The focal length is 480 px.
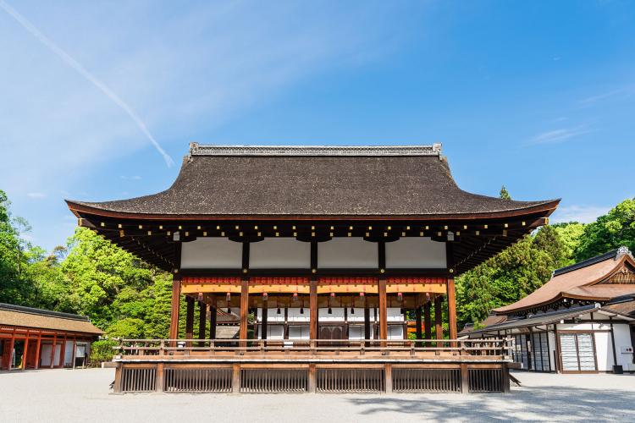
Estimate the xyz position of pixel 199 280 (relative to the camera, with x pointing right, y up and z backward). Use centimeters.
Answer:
(-363, -212, -1488)

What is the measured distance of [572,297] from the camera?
23.8 m

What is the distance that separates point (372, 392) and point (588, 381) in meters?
9.67

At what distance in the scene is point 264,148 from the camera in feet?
64.3

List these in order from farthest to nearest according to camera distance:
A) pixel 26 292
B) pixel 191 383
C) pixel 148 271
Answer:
pixel 148 271 → pixel 26 292 → pixel 191 383

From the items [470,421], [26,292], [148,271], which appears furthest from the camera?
[148,271]

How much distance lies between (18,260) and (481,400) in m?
37.0

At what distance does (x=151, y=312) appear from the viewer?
3244cm

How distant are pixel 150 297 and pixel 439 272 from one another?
32021 mm

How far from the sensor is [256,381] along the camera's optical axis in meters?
13.9

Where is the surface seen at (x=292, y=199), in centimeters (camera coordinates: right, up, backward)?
(-80, 39, -1558)

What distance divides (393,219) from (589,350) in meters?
16.3

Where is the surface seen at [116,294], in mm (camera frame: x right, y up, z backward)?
(-17576, -7289, -42344)

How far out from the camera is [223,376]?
45.6 ft

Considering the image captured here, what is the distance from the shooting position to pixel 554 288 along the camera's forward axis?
2967 centimetres

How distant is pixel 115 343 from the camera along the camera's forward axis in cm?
3528

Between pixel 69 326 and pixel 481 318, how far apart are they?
29.3 meters

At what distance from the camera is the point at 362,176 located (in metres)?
17.8

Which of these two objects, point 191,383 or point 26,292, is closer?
point 191,383

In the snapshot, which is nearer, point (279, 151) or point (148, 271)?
point (279, 151)

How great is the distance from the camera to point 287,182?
1712 centimetres

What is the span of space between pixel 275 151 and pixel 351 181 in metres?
3.89

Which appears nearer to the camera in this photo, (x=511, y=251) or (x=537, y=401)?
(x=537, y=401)
